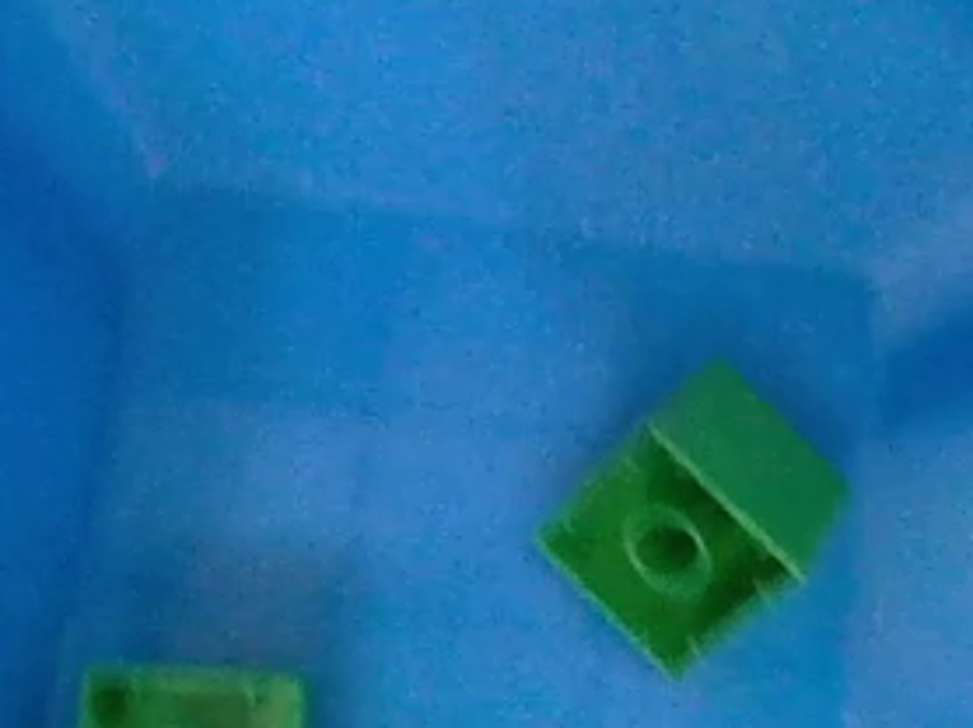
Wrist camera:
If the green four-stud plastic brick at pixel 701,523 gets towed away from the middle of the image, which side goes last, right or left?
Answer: left
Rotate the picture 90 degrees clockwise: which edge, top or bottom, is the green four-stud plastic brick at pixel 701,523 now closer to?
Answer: bottom
